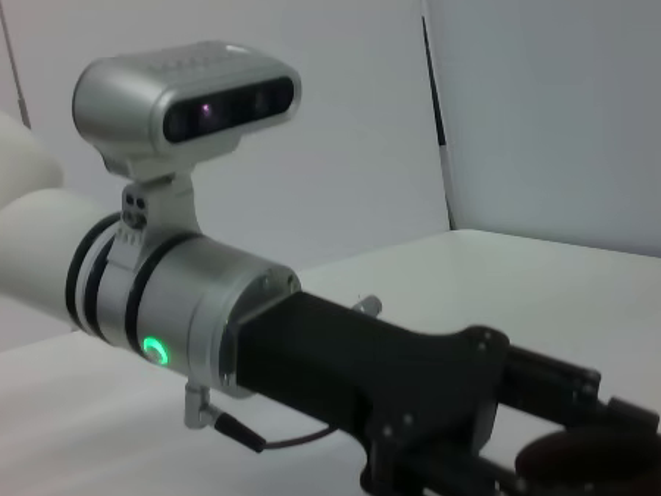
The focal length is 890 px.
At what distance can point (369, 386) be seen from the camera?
1.031 feet

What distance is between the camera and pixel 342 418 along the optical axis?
32.4 centimetres

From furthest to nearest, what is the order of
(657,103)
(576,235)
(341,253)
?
(341,253) → (576,235) → (657,103)

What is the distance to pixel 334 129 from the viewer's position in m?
0.943

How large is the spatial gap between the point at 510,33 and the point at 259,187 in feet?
0.962

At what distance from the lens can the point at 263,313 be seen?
352 mm

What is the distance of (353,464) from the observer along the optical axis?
457 millimetres

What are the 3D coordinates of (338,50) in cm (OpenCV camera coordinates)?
(0.8, -20.8, 93.0)

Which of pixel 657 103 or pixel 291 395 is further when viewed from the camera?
pixel 657 103

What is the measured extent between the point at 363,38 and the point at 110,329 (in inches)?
24.87

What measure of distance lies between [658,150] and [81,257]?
0.499m

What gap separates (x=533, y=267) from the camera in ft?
2.559

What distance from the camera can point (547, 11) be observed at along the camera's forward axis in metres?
0.784

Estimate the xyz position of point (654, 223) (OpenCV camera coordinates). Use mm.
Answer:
(271, -20, 740)

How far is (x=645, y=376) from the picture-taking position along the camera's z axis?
1.654ft

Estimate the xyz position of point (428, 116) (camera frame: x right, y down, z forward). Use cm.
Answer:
(11.0, -14.8, 99.4)

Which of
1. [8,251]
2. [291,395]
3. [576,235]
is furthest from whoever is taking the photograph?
[576,235]

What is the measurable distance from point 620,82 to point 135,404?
0.458m

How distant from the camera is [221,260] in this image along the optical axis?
365mm

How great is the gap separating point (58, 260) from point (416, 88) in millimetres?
653

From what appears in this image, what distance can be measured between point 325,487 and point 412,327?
24.9 cm

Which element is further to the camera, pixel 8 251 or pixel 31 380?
pixel 31 380

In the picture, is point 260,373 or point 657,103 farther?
point 657,103
